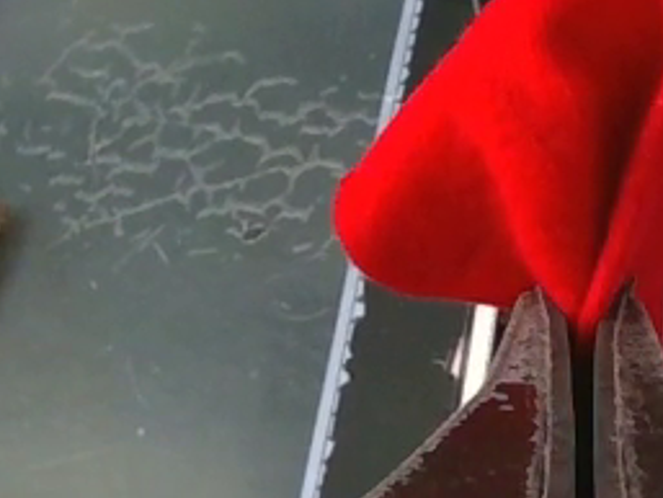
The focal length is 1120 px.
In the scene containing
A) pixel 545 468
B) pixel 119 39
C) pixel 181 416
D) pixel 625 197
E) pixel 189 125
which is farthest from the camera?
pixel 119 39

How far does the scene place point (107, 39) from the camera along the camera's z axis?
0.710 meters

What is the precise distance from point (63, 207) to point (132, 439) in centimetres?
15.6

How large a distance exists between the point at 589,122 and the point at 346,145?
0.455 m

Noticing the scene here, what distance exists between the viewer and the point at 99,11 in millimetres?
725

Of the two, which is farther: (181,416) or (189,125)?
(189,125)

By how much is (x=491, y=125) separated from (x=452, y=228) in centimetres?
1.4

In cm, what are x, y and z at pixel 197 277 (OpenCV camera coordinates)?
(-6.3, 1.4, 59.1)

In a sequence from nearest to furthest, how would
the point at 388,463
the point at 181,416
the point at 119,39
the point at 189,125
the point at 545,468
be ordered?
the point at 545,468 < the point at 388,463 < the point at 181,416 < the point at 189,125 < the point at 119,39

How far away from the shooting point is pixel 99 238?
63.7cm

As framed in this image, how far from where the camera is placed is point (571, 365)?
0.118 m

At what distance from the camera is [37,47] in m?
0.737

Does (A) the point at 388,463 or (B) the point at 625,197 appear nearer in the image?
(B) the point at 625,197

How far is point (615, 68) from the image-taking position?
133 millimetres

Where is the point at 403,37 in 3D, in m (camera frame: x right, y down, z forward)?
(0.039, -0.112, 0.595)

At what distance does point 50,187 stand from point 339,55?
18.2 centimetres

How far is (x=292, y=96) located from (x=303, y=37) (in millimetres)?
40

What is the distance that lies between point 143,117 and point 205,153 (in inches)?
2.22

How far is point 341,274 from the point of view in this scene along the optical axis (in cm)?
54.8

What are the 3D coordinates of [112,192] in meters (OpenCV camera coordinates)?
(-0.114, -0.032, 0.648)

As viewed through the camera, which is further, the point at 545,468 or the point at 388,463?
the point at 388,463

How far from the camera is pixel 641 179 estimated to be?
0.421ft

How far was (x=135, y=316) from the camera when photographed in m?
0.600
